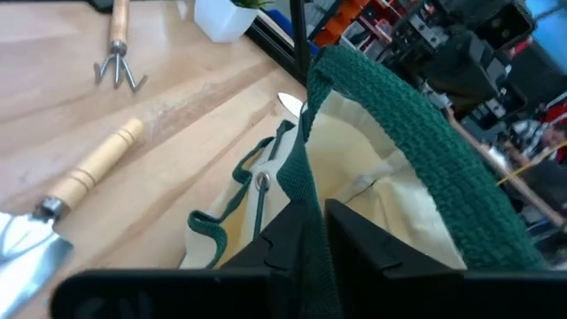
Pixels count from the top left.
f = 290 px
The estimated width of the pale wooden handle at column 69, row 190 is 1.6 cm.
